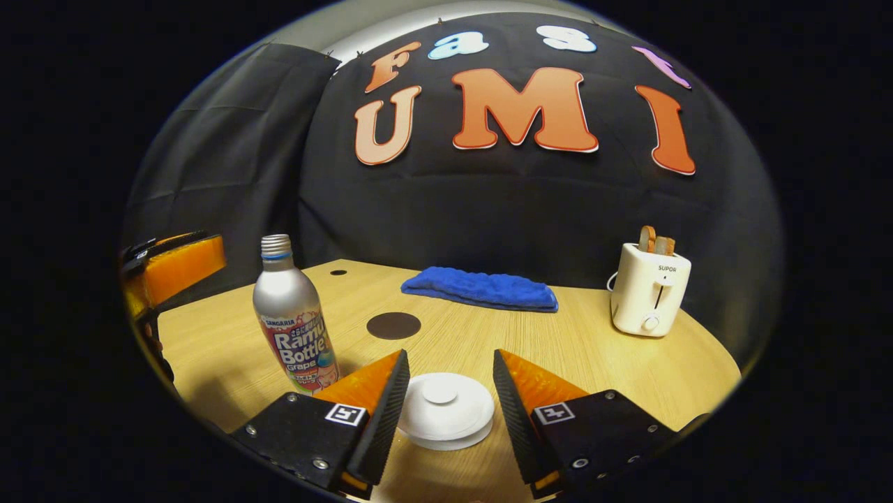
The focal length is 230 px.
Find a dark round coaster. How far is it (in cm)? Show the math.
Position in the image: (394, 325)
Endpoints: (366, 326), (421, 326)
Span in pixels = 421 - 366 = 55 px
Physical span ≈ 8.7 cm
Distance from the camera = focal length · physical span / span in pixels = 230 · 8.7 / 55 = 36.4 cm
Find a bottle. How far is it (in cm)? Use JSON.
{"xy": [293, 318], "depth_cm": 13.5}
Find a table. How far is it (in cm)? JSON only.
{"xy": [573, 348], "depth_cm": 27.1}
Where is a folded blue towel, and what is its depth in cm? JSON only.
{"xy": [481, 289], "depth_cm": 43.9}
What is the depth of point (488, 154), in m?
0.45
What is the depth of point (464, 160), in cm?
47.6
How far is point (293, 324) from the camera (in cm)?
13.6
